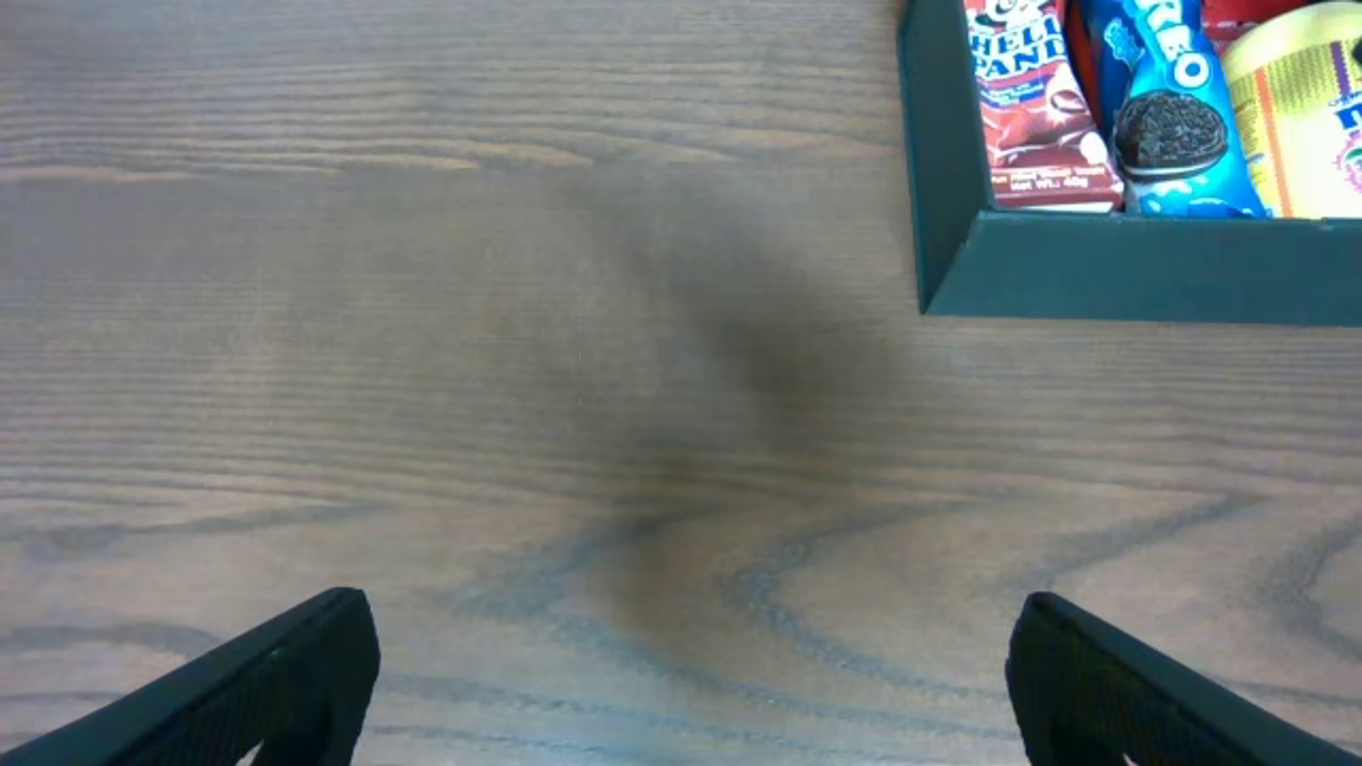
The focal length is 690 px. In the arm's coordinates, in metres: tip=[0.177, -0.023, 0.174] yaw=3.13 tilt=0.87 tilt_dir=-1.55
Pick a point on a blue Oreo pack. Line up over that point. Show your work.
Blue Oreo pack: pixel (1171, 130)
Spot straight below the gripper: (701, 665)
Gap right in the image ≈ 0.184 m
Gap up in the image ≈ 0.190 m
Image right, in the arm's axes = (cos(yaw), sin(yaw)) = (cos(3.13), sin(3.13)) = (-1.000, 0.012)
Image up, in the arm's axes = (-sin(yaw), cos(yaw)) = (-0.012, -1.000)
Move = gap right × image right + gap up × image up = 0.184 × (-1.000, 0.012) + 0.190 × (-0.012, -1.000) = (-0.186, -0.188) m
Target = tip + move = (0.177, -0.023) + (-0.186, -0.188) = (-0.009, -0.211) m
Distance to move = √((-0.186)² + (-0.188)²) = 0.264 m
Lined up already (within 0.02 m)? 0.264 ≥ 0.02, so no
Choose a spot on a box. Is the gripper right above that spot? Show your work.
Box: pixel (1009, 262)
Spot straight below the gripper: (701, 665)
Gap right in the image ≈ 0.126 m
Gap up in the image ≈ 0.151 m
Image right, in the arm's axes = (cos(yaw), sin(yaw)) = (cos(3.13), sin(3.13)) = (-1.000, 0.012)
Image up, in the arm's axes = (-sin(yaw), cos(yaw)) = (-0.012, -1.000)
Move = gap right × image right + gap up × image up = 0.126 × (-1.000, 0.012) + 0.151 × (-0.012, -1.000) = (-0.128, -0.149) m
Target = tip + move = (0.177, -0.023) + (-0.128, -0.149) = (0.049, -0.172) m
Distance to move = √((-0.128)² + (-0.149)²) = 0.196 m
Lined up (within 0.02 m)? 0.196 ≥ 0.02, so no
